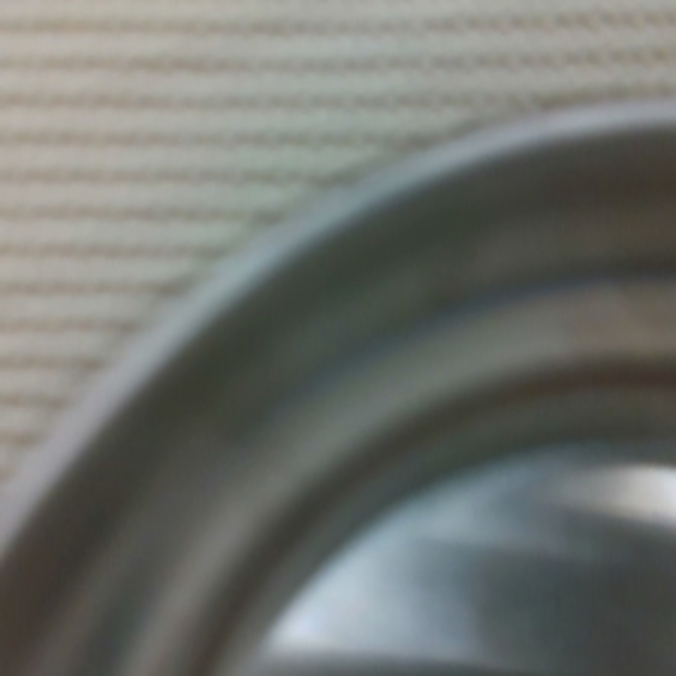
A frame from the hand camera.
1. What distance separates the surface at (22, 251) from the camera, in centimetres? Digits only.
7.7
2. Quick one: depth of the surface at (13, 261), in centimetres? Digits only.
7.6
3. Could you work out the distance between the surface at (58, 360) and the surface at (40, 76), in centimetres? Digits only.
2.0
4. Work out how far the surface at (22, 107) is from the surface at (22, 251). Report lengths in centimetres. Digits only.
1.1
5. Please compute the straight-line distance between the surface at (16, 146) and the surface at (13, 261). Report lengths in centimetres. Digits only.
0.9
